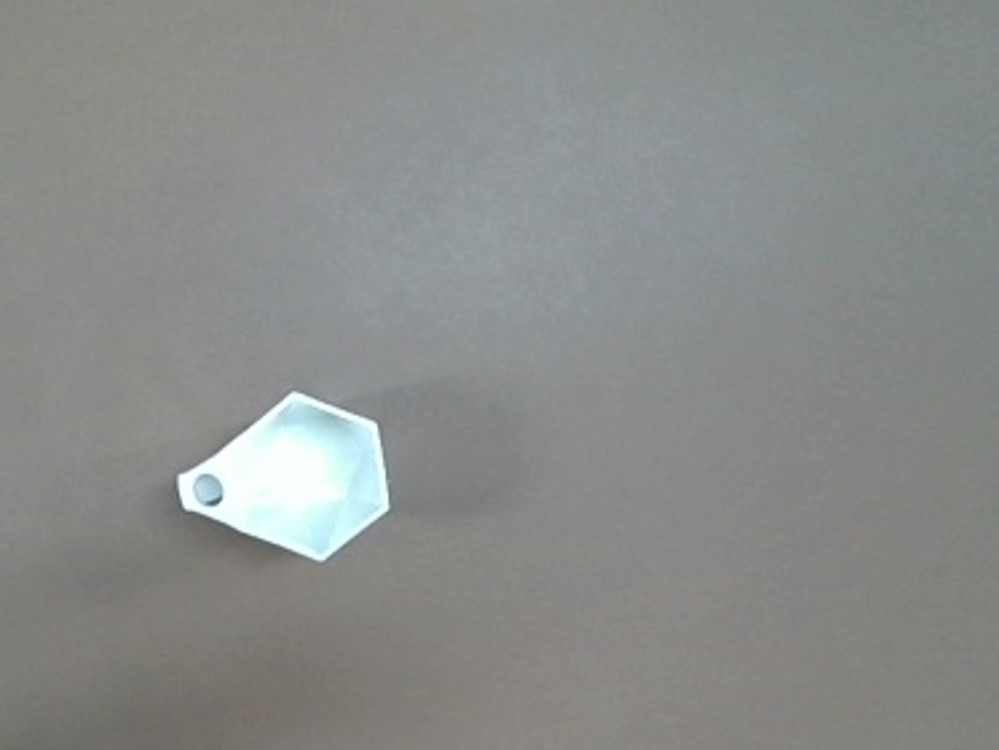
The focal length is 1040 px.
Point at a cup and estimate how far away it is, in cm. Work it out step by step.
Pixel: (295, 478)
Edge pixels: (236, 529), (376, 425)
Size in the image = √((376 - 236)² + (529 - 425)²) = 174 px
Real size ≈ 10.1 cm
Depth = focal length · real size / size in the image = 1040 · 10.1 / 174 = 60.4 cm
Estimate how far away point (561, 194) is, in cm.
59.6
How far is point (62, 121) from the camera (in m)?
0.590
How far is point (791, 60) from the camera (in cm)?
58.2
